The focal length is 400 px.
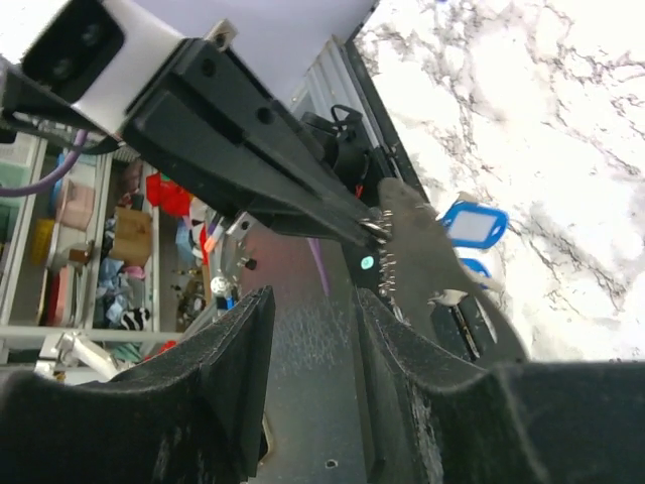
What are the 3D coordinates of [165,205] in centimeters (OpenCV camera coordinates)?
(-99.8, -24.8, 245.9)

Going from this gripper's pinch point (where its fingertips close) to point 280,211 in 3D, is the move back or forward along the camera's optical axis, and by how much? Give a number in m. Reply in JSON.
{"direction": "forward", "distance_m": 0.062}

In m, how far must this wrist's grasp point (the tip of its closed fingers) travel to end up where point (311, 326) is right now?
0.48

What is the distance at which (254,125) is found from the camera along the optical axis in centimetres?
18.7

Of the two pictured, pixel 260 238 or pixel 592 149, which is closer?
pixel 592 149

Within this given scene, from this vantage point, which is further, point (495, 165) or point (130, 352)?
point (130, 352)

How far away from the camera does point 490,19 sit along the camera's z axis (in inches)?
17.35

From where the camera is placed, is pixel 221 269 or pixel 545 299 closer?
pixel 545 299

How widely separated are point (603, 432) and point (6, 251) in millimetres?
2394

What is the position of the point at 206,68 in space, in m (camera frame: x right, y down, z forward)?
(-0.055, -0.081, 0.179)

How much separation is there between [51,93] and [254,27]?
1.931ft

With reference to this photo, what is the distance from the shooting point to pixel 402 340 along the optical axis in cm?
9.0

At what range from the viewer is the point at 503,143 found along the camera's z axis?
0.40 m

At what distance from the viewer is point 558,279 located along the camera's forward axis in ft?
1.12

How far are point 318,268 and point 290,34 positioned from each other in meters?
0.42

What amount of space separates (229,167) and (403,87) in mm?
423

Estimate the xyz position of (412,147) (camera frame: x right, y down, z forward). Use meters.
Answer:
(0.111, -0.124, 0.506)

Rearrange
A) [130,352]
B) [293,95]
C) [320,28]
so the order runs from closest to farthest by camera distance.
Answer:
1. [320,28]
2. [293,95]
3. [130,352]

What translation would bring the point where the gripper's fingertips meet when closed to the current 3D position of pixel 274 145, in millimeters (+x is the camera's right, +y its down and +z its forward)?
(-18, -67, 39)

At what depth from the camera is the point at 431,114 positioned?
1.604 feet

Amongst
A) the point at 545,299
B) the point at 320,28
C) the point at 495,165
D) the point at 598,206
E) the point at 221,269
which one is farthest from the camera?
the point at 221,269

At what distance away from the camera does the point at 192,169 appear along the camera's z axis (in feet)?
0.65

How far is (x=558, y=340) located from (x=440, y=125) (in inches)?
10.71

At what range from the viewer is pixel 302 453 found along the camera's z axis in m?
0.58

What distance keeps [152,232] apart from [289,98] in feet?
6.00

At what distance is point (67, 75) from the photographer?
0.534 ft

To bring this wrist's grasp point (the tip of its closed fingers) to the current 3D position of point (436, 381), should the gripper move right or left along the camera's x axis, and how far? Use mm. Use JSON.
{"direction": "right", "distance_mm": 17}
